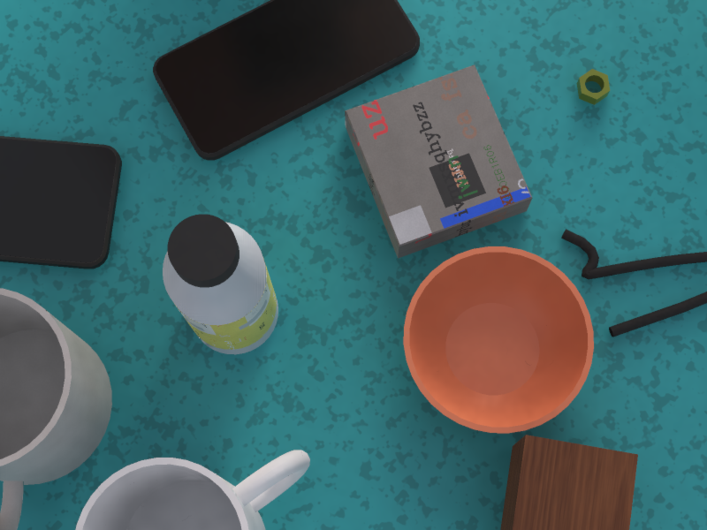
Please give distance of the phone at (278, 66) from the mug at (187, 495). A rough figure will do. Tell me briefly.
Best guess: 24cm.
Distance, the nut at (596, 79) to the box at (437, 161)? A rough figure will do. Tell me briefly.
Close to 11cm.
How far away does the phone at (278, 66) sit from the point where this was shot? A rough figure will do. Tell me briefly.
67cm, roughly.
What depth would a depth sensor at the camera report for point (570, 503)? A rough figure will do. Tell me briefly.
The camera is 56cm from point (570, 503).
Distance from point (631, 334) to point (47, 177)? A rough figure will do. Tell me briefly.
Approximately 33cm.
